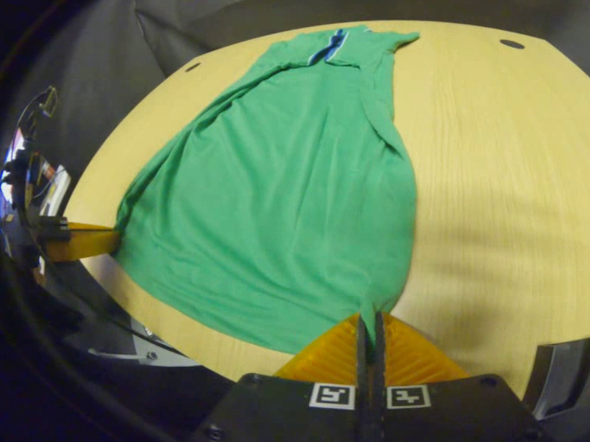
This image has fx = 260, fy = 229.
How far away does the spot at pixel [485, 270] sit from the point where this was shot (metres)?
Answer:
0.12
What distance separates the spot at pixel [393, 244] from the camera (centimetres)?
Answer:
16
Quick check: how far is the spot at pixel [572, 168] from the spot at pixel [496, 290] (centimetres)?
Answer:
15
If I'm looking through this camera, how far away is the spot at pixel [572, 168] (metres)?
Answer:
0.11
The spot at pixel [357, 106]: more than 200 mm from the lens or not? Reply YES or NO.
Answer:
YES
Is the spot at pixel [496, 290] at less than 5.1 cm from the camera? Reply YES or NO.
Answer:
NO
